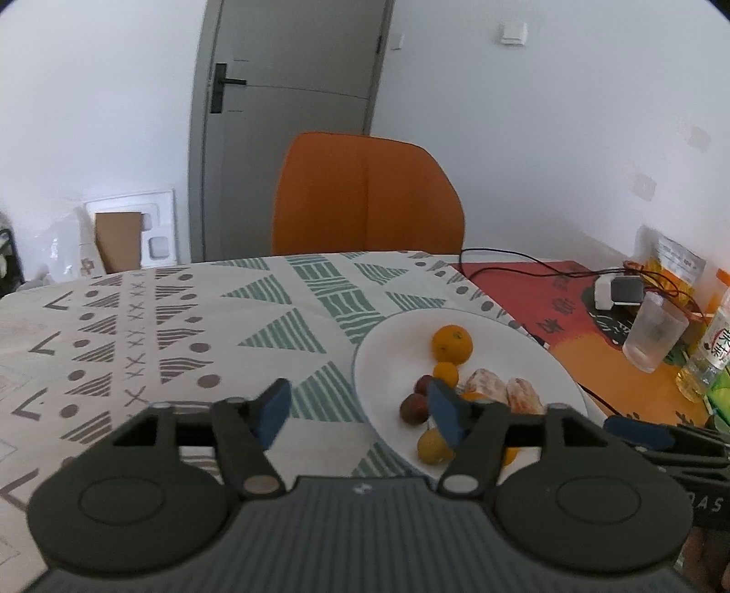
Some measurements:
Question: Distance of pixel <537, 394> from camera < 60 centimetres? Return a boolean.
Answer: true

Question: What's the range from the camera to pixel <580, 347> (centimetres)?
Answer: 39.7 centimetres

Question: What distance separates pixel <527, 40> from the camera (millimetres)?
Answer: 698 millimetres

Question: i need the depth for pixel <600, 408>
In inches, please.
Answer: 11.4 inches

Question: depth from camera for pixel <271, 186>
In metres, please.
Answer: 1.511 metres

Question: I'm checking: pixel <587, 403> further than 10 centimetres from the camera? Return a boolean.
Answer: true

